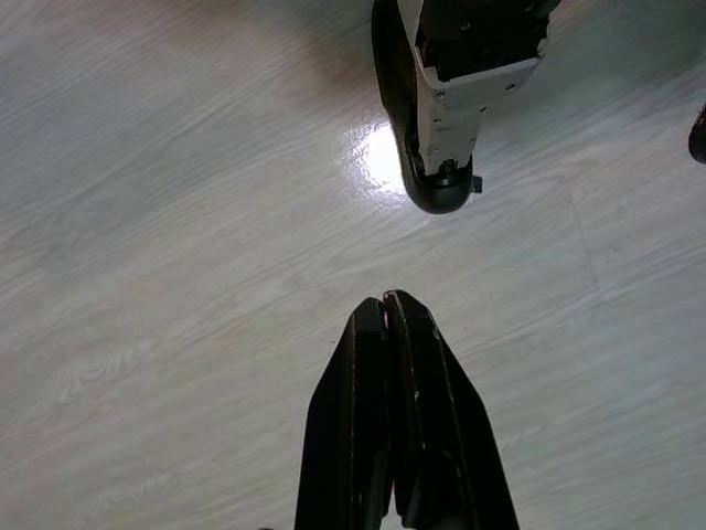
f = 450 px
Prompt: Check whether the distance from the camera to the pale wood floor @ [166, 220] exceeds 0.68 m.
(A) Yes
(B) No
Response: (B)

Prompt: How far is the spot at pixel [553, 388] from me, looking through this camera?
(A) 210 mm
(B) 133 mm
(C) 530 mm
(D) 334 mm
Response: (C)

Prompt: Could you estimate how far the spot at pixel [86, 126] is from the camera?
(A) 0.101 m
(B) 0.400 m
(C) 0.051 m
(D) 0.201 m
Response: (B)

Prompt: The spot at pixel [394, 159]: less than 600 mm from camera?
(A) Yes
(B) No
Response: (A)

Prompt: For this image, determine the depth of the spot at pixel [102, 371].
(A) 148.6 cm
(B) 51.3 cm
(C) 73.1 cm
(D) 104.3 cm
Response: (B)

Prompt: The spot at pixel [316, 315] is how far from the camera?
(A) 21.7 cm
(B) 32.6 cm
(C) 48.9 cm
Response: (C)

